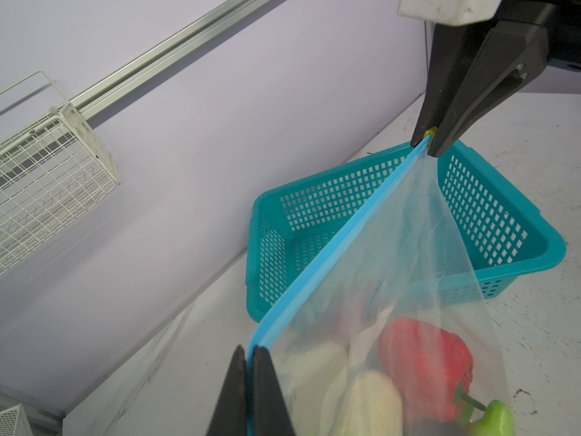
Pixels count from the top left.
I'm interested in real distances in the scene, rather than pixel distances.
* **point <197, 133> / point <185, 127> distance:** 0.025 m
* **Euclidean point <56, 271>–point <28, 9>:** 0.356 m
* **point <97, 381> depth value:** 0.518 m
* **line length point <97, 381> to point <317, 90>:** 0.738 m
